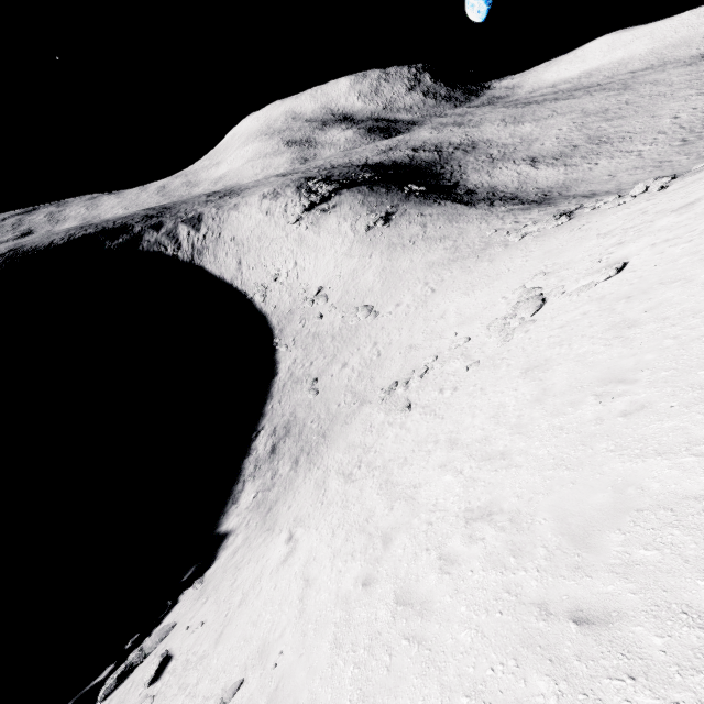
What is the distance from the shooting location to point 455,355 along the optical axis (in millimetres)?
19516

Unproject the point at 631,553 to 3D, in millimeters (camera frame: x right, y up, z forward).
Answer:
(3517, -2536, 4422)

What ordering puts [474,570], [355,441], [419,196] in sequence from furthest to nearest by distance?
[419,196] → [355,441] → [474,570]

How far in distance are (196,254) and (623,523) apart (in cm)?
6271

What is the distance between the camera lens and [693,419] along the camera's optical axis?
550cm

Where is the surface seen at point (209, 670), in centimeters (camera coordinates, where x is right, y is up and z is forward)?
(-395, -883, 976)

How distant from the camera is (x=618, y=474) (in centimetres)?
566

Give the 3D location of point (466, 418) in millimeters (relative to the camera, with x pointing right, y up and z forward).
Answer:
(4113, -2381, 12594)

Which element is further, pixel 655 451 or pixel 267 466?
pixel 267 466

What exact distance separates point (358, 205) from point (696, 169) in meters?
40.2

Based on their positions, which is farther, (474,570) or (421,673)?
(474,570)

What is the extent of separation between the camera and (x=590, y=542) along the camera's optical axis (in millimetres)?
4984

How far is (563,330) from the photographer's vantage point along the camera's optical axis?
1212 centimetres

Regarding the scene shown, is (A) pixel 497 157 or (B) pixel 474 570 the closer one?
(B) pixel 474 570

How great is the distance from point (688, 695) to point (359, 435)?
17.0 metres

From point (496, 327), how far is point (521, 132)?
258 feet

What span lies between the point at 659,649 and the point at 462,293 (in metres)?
25.5

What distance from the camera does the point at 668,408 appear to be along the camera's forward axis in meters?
6.10

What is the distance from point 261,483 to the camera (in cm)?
2166

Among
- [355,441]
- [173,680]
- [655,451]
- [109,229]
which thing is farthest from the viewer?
[109,229]

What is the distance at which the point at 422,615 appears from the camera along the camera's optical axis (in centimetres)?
616

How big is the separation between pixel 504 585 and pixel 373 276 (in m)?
38.5

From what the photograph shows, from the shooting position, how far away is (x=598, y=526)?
16.8 ft
